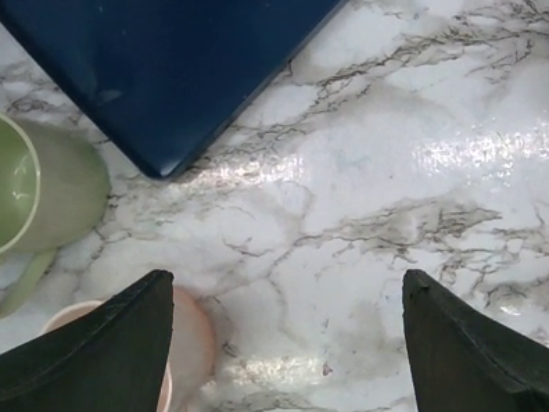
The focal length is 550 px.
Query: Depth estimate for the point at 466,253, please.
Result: around 35 cm
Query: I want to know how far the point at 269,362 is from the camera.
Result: around 38 cm
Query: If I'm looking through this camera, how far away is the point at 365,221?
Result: around 36 cm
